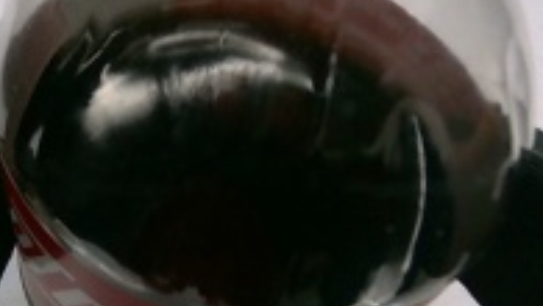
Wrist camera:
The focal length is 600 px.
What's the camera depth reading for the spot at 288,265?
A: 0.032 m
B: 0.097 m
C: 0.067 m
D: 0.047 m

C

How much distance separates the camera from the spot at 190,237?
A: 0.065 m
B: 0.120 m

A

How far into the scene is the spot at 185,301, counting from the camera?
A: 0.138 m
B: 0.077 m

B

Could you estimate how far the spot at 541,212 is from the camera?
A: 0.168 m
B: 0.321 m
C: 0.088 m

C

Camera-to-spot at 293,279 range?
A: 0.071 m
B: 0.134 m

A

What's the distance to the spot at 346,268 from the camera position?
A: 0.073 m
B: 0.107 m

A

